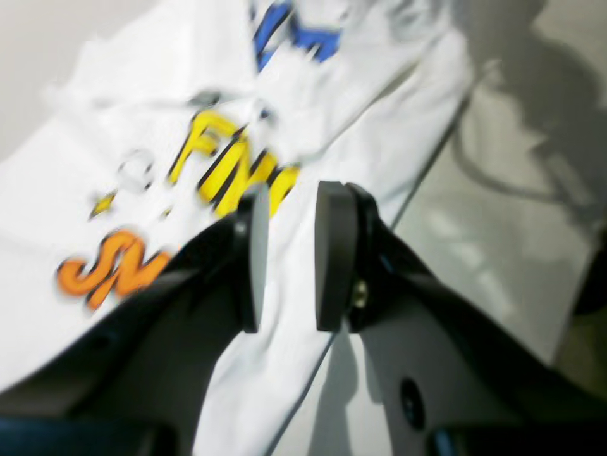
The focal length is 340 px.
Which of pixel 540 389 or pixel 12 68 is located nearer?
pixel 540 389

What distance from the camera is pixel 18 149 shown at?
25.6 cm

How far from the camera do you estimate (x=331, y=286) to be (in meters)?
0.087

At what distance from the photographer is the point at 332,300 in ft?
0.290

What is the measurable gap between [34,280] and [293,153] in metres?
0.182

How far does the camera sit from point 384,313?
0.081 meters

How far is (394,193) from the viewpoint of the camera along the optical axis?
0.713 feet

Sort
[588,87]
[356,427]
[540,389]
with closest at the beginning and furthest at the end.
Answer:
[540,389] → [356,427] → [588,87]

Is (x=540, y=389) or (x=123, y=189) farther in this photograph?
(x=123, y=189)

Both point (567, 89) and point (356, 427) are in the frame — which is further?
point (567, 89)

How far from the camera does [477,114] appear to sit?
0.248m

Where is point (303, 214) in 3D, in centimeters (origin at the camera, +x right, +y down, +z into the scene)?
(0.0, -0.9, 21.8)

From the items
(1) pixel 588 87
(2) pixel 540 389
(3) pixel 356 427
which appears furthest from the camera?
(1) pixel 588 87

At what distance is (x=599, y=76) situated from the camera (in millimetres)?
257

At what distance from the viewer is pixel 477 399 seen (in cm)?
5.1

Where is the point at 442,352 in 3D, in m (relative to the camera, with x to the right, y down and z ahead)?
(0.024, 0.022, 0.060)

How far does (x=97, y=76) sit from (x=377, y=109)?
0.233m

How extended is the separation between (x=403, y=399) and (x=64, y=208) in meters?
0.246

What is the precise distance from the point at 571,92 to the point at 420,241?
6.88 inches

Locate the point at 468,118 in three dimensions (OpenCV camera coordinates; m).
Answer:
(0.119, -0.079, 0.247)

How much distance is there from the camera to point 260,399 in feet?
0.602

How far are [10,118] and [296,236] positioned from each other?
0.253 m
